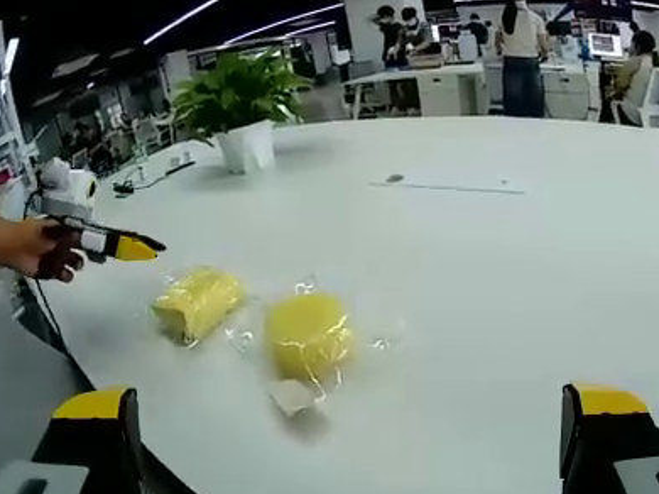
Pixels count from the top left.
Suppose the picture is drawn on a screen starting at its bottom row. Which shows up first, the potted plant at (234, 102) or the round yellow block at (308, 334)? the round yellow block
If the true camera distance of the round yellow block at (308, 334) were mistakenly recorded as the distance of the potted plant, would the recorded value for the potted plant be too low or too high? too low
